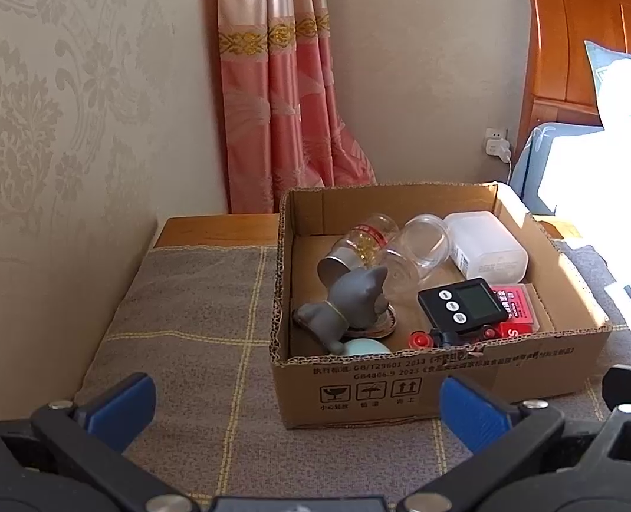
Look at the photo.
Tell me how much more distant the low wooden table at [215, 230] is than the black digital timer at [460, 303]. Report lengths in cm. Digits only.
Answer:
18.2
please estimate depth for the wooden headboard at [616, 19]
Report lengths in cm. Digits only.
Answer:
108.3
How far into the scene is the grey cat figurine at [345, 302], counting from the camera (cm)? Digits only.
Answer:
32.6
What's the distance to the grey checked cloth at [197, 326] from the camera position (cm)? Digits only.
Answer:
39.5
